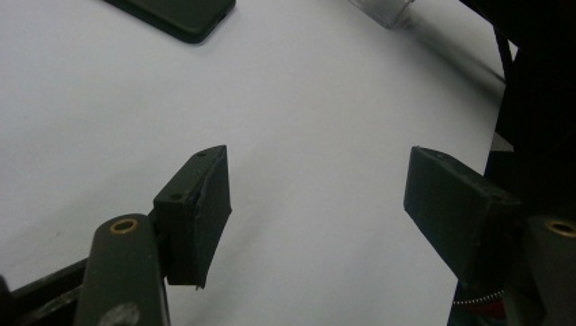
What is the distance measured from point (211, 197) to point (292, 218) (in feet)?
0.31

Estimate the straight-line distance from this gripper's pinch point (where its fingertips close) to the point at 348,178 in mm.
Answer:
99

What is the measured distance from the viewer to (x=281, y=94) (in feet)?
0.73

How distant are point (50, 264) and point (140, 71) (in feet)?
0.40

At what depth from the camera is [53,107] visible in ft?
0.51

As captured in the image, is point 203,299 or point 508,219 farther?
point 203,299

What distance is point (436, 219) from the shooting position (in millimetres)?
90

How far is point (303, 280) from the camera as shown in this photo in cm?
15.8

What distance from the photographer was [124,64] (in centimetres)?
18.7

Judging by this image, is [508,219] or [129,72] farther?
[129,72]

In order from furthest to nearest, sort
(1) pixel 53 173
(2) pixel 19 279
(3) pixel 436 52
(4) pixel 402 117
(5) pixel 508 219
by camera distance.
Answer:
(3) pixel 436 52 > (4) pixel 402 117 > (1) pixel 53 173 > (2) pixel 19 279 > (5) pixel 508 219

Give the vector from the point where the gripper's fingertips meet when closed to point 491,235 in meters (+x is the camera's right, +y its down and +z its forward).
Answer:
(0.040, 0.016, -0.039)

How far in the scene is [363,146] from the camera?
0.23m

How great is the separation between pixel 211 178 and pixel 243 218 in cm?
8.3

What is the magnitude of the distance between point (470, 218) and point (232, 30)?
22.5 centimetres

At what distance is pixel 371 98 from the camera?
261 millimetres

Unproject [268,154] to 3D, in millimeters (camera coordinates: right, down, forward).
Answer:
(-13, -6, 191)

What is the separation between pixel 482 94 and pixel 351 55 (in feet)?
0.58

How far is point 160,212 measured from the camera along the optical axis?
2.77 inches

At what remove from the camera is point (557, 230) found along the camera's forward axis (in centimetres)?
6.4

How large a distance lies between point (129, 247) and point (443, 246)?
83 mm

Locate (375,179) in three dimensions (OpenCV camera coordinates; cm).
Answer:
(6.3, 1.2, 21.3)

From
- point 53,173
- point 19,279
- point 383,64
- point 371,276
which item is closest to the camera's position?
point 19,279

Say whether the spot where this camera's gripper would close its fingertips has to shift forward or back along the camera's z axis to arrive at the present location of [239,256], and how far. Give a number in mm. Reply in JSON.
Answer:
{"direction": "forward", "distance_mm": 41}

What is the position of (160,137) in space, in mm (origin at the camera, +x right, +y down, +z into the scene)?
(-74, -15, 170)

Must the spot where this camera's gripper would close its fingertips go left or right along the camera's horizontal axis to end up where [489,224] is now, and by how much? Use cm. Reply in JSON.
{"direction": "right", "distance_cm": 3.9}
